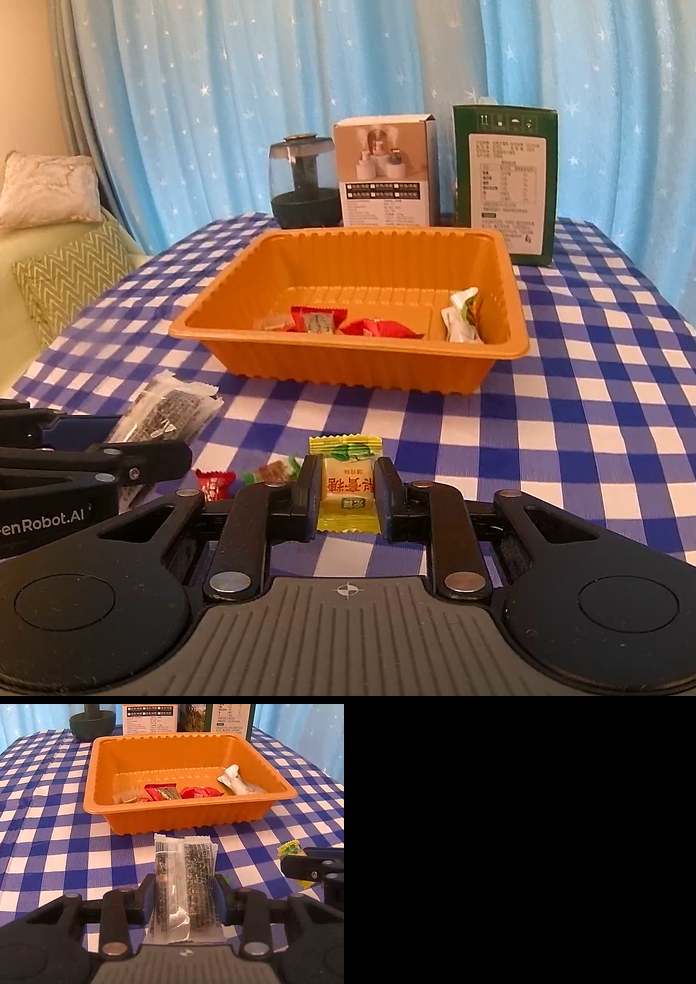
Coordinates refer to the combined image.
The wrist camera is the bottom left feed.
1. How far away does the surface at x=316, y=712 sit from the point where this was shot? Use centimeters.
70.6 centimeters.
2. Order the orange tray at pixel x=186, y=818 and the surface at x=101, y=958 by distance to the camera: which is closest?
The surface at x=101, y=958.
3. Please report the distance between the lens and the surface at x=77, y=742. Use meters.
0.557 meters.
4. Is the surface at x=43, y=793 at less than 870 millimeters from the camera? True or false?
True.
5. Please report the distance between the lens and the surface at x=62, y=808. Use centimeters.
34.9 centimeters.
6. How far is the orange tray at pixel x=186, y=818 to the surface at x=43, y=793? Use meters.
0.255 meters.
